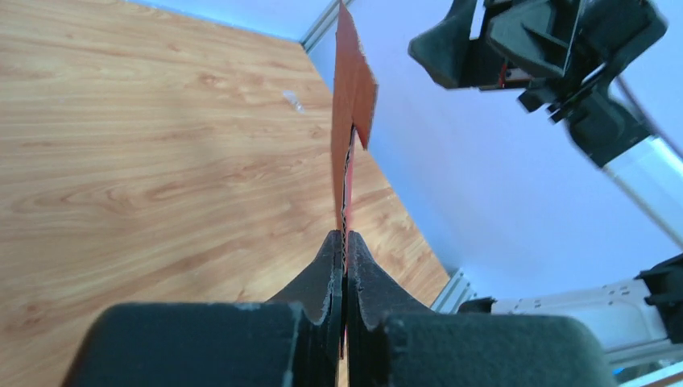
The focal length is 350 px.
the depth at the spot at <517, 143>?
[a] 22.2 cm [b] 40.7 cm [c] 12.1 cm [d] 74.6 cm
d
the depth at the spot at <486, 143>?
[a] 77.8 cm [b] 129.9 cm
a
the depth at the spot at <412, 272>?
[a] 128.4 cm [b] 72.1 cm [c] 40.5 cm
b
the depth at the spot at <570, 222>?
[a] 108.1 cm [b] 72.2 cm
b
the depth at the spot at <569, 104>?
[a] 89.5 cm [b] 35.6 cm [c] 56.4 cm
b
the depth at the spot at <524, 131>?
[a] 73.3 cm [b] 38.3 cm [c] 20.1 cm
a
